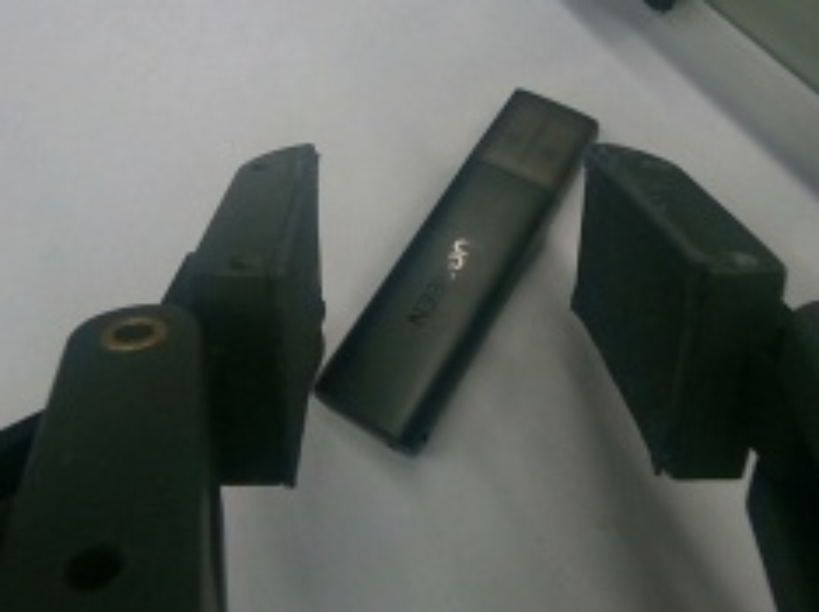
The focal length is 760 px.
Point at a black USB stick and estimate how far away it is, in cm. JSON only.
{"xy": [400, 358], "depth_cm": 11.0}
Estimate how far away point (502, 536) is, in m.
0.10
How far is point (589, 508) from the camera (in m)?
0.10
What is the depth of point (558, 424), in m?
0.11
